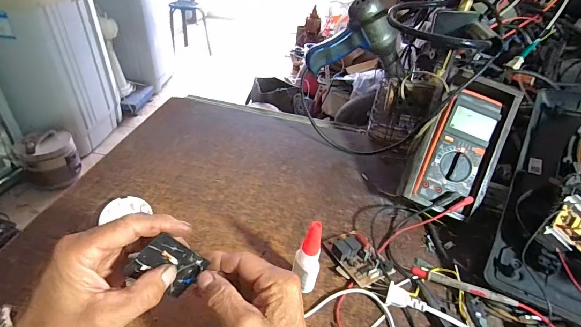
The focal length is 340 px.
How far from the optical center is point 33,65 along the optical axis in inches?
60.06

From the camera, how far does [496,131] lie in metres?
0.48

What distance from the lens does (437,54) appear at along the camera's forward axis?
566mm

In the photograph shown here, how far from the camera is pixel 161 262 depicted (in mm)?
276

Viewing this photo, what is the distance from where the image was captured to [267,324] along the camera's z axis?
25.1 cm

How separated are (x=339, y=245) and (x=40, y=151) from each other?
1549 millimetres

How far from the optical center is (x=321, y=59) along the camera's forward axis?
55.7cm

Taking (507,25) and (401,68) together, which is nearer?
(401,68)

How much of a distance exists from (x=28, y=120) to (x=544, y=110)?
79.27 inches

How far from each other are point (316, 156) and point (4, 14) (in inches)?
59.01

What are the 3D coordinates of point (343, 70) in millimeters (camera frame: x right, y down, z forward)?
(348, -613, 2210)

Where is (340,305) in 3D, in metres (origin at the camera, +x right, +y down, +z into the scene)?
(0.057, 0.161, 0.380)

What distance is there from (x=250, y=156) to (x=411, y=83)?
0.29 metres

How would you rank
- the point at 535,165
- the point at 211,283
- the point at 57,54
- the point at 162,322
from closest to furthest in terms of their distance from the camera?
the point at 211,283 → the point at 162,322 → the point at 535,165 → the point at 57,54

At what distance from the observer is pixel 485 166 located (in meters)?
0.48

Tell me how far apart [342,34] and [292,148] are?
20.6 centimetres

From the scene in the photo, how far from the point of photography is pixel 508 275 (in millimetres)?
413

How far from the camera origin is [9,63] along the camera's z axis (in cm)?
147.2

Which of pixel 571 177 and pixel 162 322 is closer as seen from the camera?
pixel 162 322

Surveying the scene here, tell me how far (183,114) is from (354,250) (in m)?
0.42

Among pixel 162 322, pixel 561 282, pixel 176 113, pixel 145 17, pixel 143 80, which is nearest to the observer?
pixel 162 322

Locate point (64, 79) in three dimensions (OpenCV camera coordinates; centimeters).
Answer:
(-109.7, -40.6, 162.5)

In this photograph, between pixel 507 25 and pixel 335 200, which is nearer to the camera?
pixel 335 200
